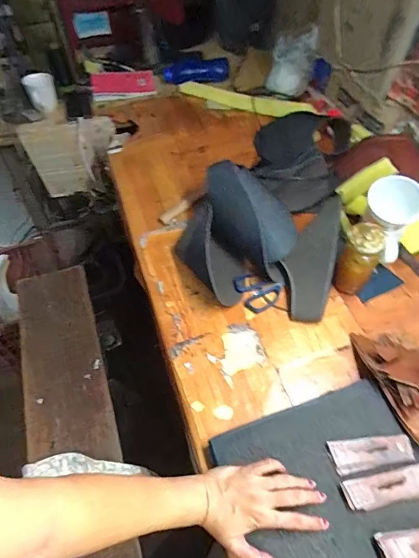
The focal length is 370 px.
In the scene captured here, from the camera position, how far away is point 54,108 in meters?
1.122

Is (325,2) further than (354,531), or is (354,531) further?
(325,2)

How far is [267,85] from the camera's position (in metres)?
1.154

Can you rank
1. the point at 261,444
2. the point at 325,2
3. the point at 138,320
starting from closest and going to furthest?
the point at 261,444, the point at 325,2, the point at 138,320

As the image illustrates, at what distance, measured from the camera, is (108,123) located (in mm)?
1129

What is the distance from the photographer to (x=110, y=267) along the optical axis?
51.86 inches

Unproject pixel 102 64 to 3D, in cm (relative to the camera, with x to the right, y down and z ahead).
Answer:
(-38.6, -77.8, 132.8)

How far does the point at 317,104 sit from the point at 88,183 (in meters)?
0.759

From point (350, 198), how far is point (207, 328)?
430 millimetres

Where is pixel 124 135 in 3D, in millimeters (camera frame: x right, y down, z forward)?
(-251, -421, 1078)

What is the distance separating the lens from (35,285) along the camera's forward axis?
1.128m

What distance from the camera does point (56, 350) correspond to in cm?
97.0

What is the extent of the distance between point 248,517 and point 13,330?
1002 mm

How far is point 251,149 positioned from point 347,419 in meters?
0.692

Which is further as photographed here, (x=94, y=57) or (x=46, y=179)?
(x=94, y=57)

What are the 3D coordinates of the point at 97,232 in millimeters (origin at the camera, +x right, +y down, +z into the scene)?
(-412, -169, 1344)

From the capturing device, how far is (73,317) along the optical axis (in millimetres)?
1028

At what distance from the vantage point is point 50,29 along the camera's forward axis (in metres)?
1.224

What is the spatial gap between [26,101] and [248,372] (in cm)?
109.4

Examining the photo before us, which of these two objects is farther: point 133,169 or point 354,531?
point 133,169

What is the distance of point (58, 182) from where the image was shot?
1.225 m

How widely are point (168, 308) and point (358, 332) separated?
1.151 ft

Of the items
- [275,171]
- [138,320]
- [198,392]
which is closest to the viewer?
[198,392]
